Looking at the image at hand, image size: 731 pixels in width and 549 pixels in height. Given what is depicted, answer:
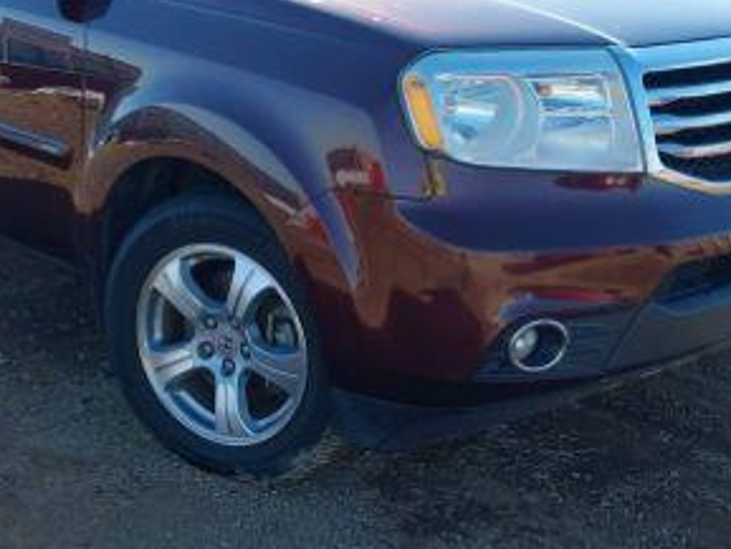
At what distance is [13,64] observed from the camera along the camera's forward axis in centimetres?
393

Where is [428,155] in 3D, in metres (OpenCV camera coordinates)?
(0.14, -0.27, 2.97)

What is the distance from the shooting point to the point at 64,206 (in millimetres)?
3914

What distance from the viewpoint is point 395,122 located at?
298cm

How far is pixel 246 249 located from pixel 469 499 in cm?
94

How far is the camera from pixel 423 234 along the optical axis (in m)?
2.97

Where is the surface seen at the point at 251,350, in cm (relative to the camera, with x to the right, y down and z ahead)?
(-30, 20, 349)

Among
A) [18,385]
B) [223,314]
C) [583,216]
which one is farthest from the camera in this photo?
[18,385]

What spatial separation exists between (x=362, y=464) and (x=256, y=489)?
34cm

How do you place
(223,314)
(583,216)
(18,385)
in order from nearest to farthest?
1. (583,216)
2. (223,314)
3. (18,385)

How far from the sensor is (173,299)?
3605 mm

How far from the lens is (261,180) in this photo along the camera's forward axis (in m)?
3.21

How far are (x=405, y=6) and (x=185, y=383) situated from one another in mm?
1273

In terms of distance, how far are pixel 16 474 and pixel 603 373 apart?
1.72m

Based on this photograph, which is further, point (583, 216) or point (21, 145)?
point (21, 145)

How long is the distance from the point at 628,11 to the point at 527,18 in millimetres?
326

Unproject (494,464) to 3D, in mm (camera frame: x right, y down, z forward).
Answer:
(370, 548, 3853)

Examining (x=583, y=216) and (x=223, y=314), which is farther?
(x=223, y=314)

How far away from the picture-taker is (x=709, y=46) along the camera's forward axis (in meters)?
3.27

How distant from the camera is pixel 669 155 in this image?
10.3 feet

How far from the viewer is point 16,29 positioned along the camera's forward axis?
3.90 metres

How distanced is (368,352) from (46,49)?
1.45m

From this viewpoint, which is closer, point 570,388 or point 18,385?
point 570,388
